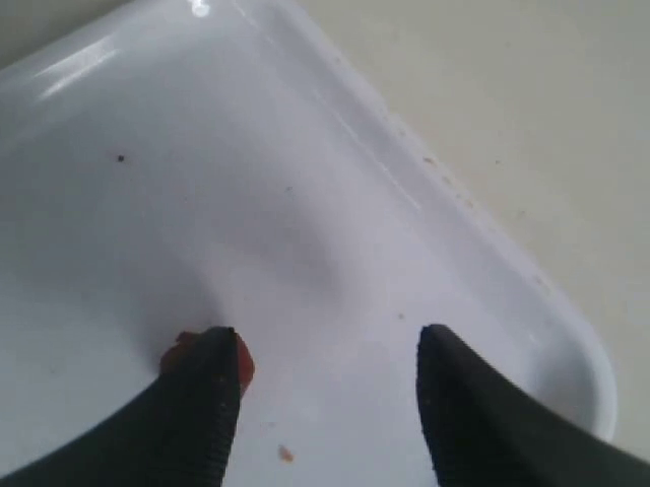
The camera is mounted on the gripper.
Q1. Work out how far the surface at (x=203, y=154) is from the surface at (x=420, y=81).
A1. 82 mm

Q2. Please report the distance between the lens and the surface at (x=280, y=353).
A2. 146 mm

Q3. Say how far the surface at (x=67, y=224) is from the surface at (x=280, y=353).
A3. 73 mm

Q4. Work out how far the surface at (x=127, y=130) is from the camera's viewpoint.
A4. 160 mm

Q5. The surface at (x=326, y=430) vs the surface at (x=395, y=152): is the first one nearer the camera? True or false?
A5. True

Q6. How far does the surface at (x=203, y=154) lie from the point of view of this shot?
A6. 161 mm

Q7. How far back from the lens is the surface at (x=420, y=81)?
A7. 181 mm

